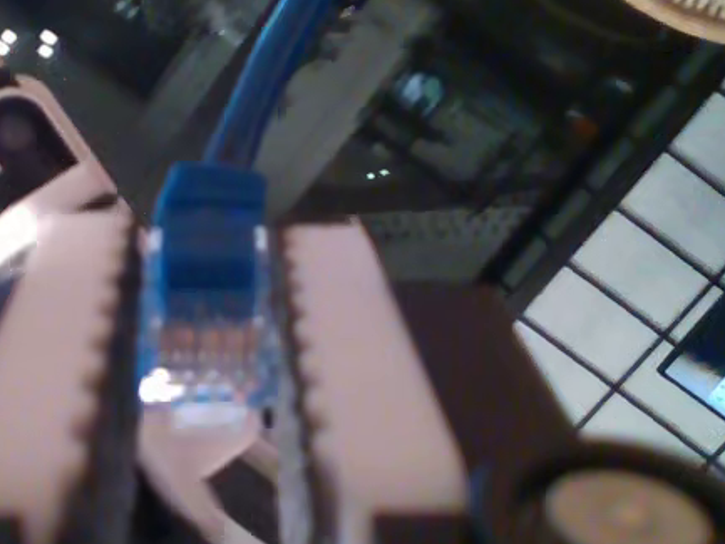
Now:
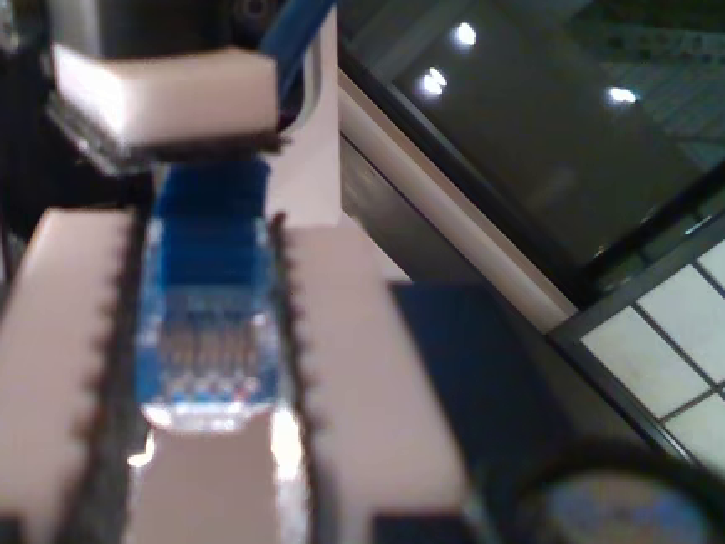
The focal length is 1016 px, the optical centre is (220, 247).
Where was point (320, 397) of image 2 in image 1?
moved
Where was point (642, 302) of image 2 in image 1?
hidden
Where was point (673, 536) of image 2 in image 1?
on the gripper
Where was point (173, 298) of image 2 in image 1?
moved
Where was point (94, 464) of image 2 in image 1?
on the gripper
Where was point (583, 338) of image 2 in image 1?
hidden
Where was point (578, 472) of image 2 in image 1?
on the gripper
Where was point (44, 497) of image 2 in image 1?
on the gripper
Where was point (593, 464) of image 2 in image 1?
on the gripper
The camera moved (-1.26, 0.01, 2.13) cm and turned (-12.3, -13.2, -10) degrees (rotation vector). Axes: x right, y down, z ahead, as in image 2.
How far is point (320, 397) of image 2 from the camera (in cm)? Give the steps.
In image 1: it moved, so can't triangulate
Depth by eye ≈ 8.7 cm
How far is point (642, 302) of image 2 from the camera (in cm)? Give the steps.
In image 1: hidden, so can't triangulate
Depth by eye ≈ 224.9 cm
